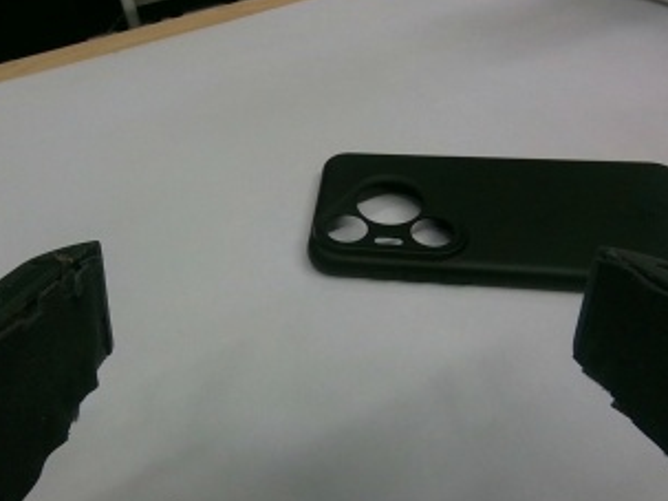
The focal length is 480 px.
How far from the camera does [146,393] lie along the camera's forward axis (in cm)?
16.7

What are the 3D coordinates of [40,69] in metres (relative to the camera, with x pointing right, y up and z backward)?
(-0.255, 0.158, -0.394)

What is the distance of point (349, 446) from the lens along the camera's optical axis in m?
0.154

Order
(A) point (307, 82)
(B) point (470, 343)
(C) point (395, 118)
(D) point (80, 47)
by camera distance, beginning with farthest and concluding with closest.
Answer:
(D) point (80, 47) > (A) point (307, 82) > (C) point (395, 118) > (B) point (470, 343)

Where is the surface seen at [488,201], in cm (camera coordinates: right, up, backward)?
(6.8, 2.2, -21.8)

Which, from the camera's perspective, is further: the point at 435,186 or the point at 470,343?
the point at 435,186

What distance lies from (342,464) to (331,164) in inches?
5.59

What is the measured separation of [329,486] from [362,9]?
37.9cm

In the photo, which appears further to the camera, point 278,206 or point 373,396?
point 278,206

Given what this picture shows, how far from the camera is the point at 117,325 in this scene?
18.8 cm

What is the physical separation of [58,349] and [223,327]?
11.6 cm

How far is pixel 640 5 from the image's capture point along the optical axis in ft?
1.262

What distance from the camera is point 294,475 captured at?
0.148m

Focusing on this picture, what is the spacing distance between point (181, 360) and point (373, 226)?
3.76 inches

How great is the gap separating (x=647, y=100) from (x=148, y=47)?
35.2 cm

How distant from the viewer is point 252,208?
0.235 m

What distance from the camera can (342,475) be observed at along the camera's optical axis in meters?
0.148

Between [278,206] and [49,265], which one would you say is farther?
[278,206]

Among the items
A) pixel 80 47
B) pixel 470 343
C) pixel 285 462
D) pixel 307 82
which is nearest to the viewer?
pixel 285 462

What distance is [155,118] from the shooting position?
0.980 feet

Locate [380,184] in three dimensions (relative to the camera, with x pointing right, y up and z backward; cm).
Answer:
(2.1, 3.1, -22.9)

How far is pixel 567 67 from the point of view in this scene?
1.058 ft

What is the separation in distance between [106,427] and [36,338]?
0.360 ft
